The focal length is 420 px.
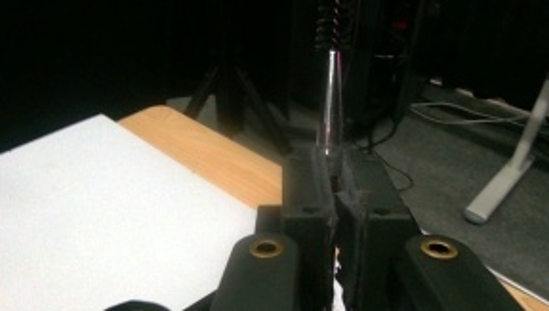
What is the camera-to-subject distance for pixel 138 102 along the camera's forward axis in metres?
1.243

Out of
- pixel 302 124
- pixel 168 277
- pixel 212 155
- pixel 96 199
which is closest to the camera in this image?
pixel 168 277

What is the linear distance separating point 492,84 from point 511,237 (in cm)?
95.7

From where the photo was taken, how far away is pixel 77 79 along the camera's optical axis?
105.2 cm

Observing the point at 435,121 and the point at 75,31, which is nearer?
the point at 75,31

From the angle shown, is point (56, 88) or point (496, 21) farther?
point (496, 21)

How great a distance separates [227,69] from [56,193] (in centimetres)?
111.6

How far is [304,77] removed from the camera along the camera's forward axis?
1767 mm

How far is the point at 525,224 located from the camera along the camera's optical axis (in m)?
1.337

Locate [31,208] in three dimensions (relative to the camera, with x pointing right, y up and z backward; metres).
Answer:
(-0.252, -0.056, -0.434)

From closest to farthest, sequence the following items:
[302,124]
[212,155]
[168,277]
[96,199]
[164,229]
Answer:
[168,277], [164,229], [96,199], [212,155], [302,124]

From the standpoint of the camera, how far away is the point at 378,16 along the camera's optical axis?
1.532m

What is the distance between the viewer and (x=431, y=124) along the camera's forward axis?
1841mm

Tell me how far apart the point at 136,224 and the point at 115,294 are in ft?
0.277

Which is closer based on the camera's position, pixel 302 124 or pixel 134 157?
pixel 134 157

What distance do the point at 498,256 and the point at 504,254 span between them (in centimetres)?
2.5

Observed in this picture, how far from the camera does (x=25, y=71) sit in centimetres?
94.0

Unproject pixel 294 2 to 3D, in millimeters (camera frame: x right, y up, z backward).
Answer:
(79, 592, -1621)

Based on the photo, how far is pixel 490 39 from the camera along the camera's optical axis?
1.887m

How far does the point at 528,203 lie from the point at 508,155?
0.295 metres

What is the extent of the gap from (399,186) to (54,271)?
4.257 feet

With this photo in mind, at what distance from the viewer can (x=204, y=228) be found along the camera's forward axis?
1.362 feet

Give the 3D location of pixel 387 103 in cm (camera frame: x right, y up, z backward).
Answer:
(48.7, 22.0, -176.6)
